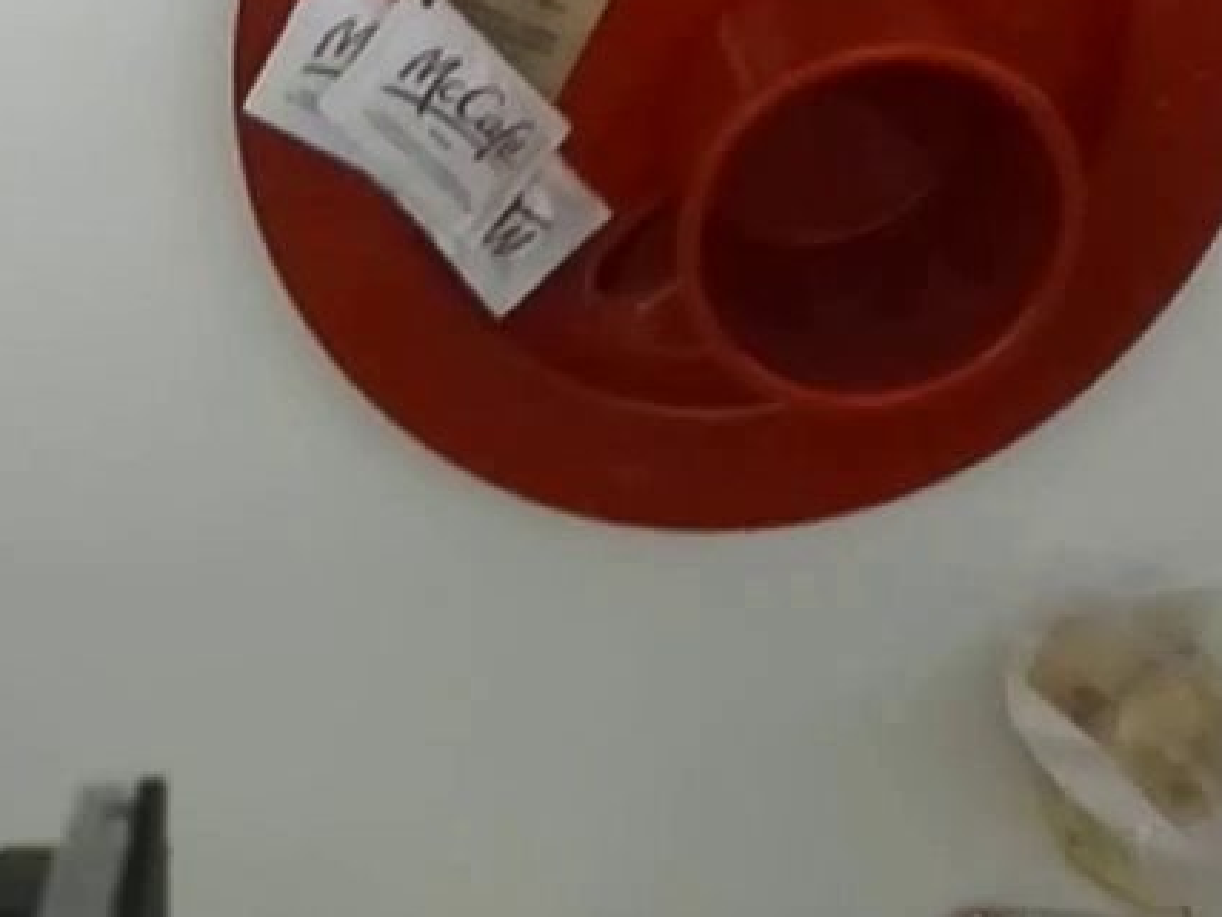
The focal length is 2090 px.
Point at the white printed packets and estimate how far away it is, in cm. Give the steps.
Pixel: (449, 112)
Opposite edges: (383, 194), (498, 53)
Span in the image = sqrt((498 - 383)^2 + (194 - 53)^2) = 182 px
Real span ≈ 4.8 cm
Distance = focal length * real span / span in the image = 2090 * 4.8 / 182 = 55.1 cm
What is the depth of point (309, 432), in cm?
62.1
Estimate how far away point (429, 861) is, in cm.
71.9
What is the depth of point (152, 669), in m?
0.677
